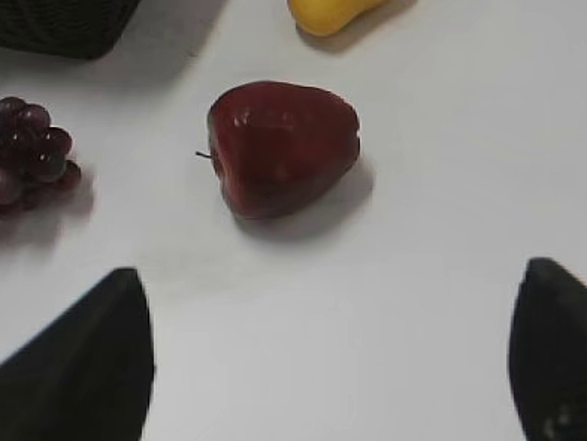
From the lens, point (468, 14) is about 51.4 cm away.
distance from point (505, 295) to point (42, 365) is roughly 32.5 cm
Point (354, 331) sits 37.9 cm from the camera.
